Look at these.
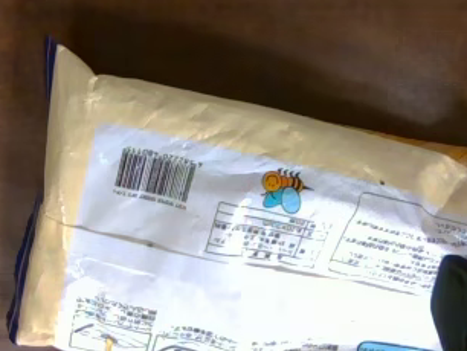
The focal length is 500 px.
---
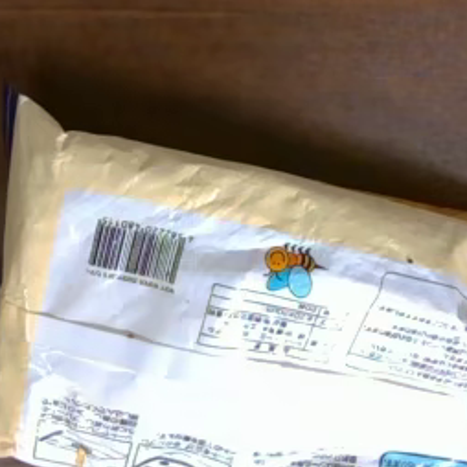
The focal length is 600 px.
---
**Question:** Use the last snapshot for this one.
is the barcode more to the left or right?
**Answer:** Left

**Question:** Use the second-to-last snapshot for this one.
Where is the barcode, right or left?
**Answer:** Left

